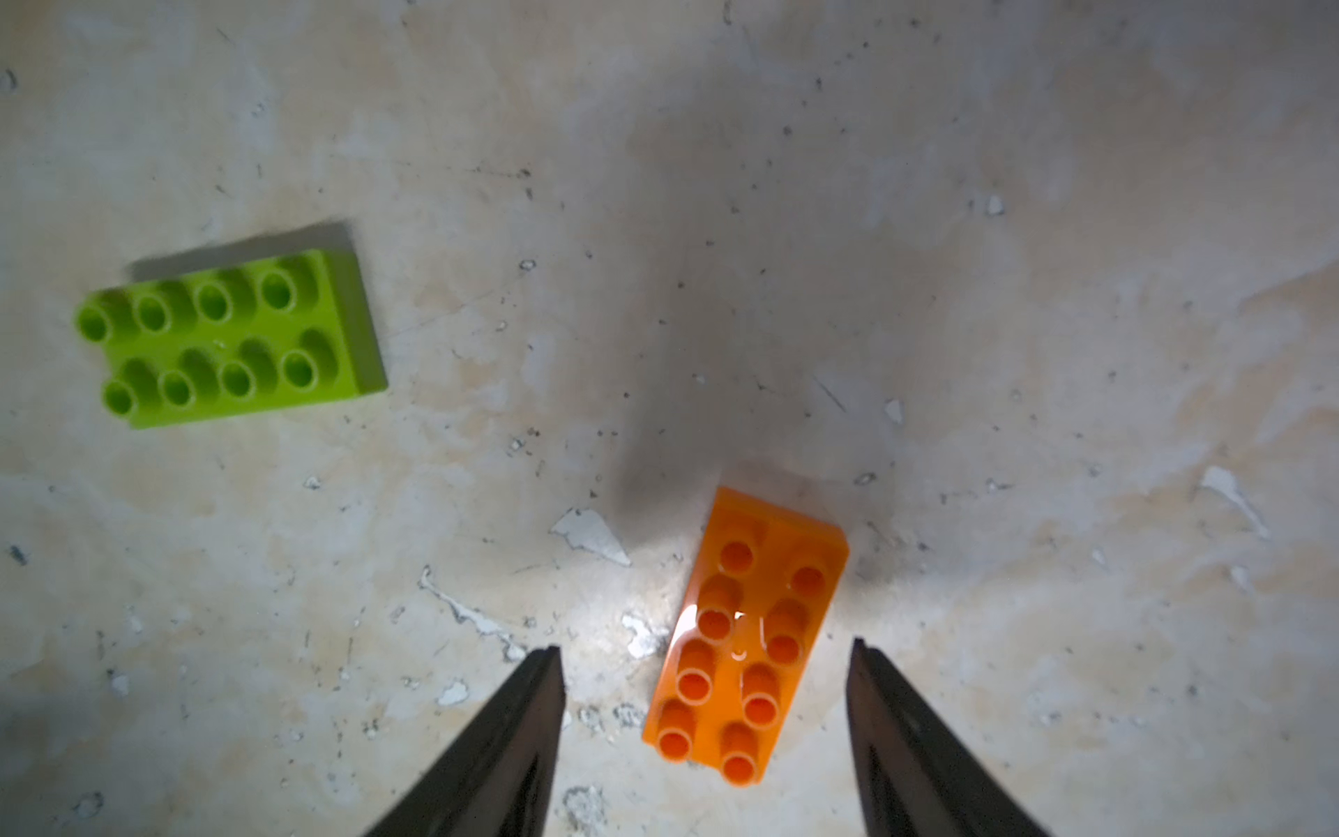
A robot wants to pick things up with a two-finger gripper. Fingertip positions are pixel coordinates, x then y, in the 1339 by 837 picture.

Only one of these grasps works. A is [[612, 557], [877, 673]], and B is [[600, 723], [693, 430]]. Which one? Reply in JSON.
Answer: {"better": "A", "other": "misses"}

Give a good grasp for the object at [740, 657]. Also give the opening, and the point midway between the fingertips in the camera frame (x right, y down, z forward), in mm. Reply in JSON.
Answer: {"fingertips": [[633, 596], [844, 670]], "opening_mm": 54, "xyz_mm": [13, 51, 116]}

